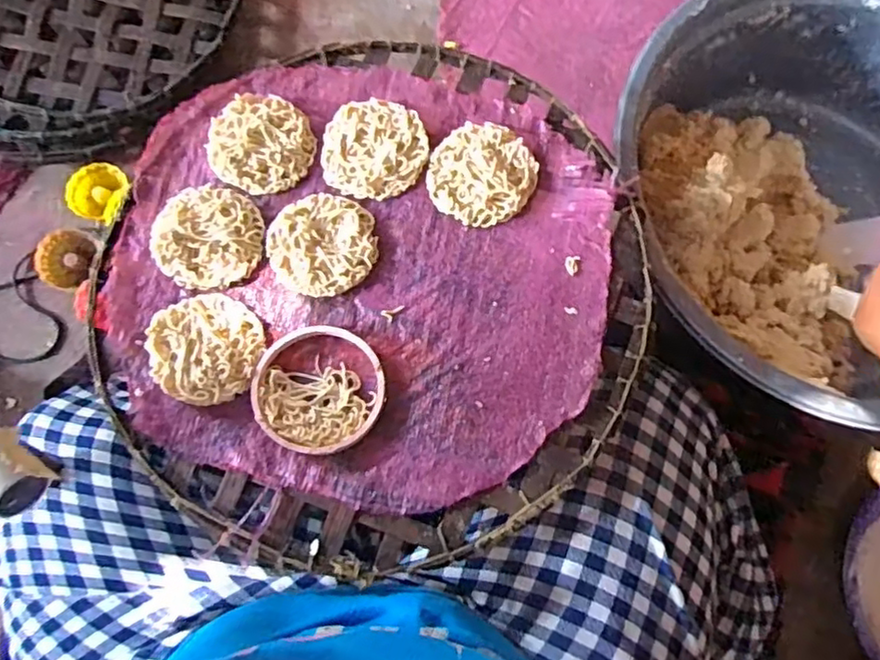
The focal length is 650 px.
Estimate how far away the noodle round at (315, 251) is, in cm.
46.5
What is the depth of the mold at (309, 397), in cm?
43.7
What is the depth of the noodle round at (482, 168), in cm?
47.4
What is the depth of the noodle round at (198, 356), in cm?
44.6
